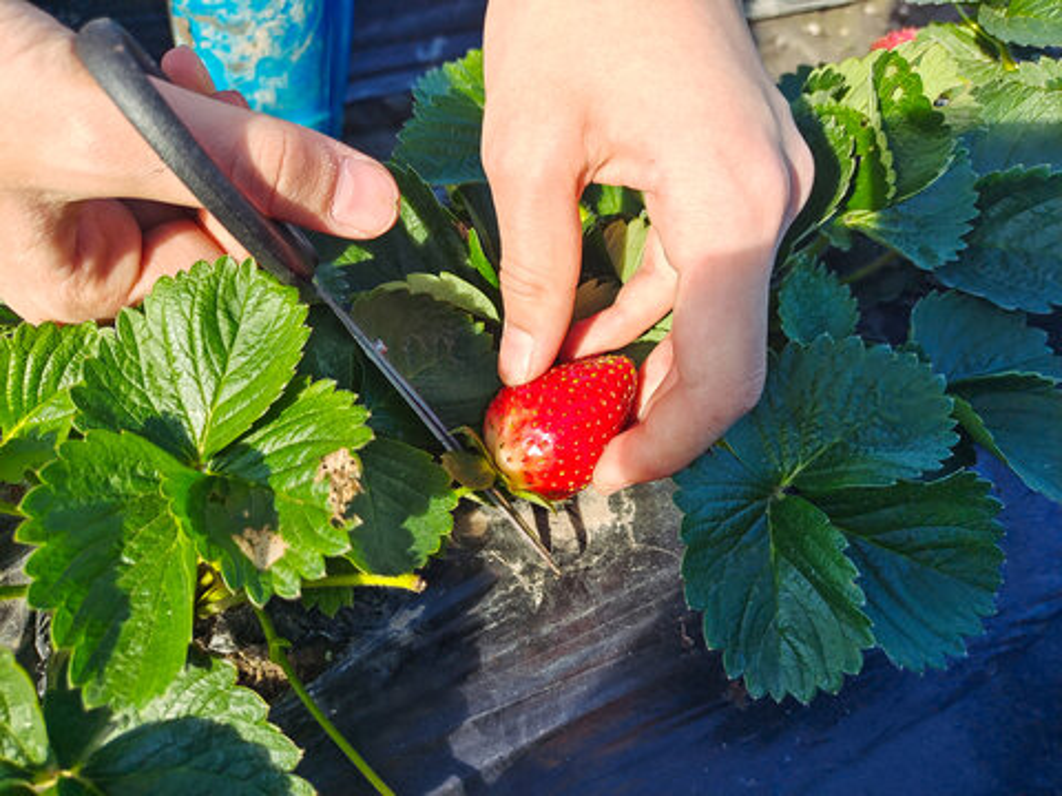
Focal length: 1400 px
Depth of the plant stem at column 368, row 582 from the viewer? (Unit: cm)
It's about 35.1 cm away.
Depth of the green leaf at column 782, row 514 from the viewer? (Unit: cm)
It's about 35.6 cm away.
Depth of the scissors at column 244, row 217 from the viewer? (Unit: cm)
It's about 30.4 cm away.
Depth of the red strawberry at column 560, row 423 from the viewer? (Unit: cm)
It's about 35.2 cm away.
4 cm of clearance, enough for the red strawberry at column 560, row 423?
yep
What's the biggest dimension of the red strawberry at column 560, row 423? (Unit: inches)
It comes to about 1.7 in.
